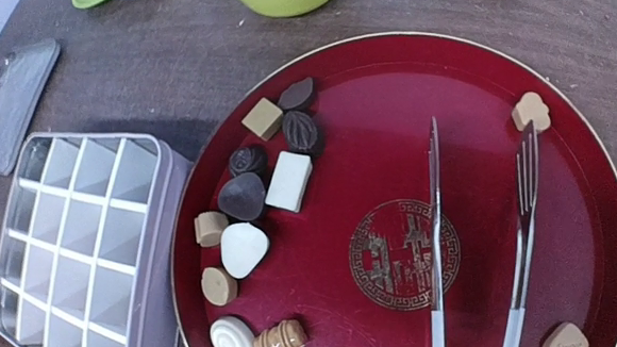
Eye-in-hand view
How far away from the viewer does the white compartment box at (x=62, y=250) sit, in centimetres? 21.2 centimetres
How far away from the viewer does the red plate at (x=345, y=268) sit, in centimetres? 22.4 centimetres
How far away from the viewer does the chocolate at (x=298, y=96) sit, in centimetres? 24.8 centimetres
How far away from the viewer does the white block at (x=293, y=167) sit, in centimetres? 23.0 centimetres
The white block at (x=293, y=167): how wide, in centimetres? 2.3 centimetres
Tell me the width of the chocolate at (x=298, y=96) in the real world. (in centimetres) 2.8 centimetres
